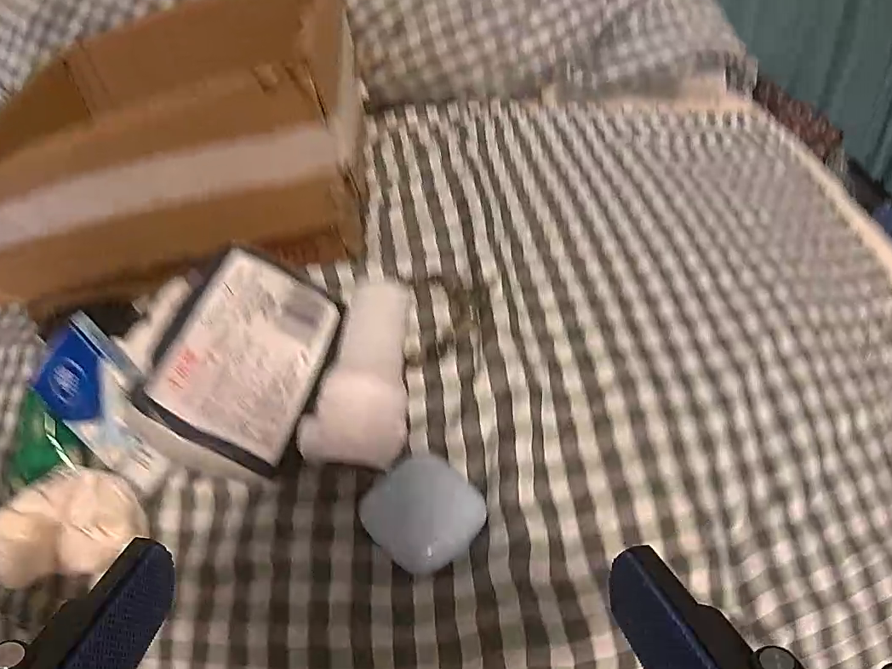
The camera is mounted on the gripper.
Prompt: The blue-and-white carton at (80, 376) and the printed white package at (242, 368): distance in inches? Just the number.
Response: 3.5

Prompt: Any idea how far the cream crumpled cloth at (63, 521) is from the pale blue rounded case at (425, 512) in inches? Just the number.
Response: 7.0

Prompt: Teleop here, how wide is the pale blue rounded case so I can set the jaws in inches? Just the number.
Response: 2.0

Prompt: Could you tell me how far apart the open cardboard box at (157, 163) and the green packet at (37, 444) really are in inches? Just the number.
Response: 6.7

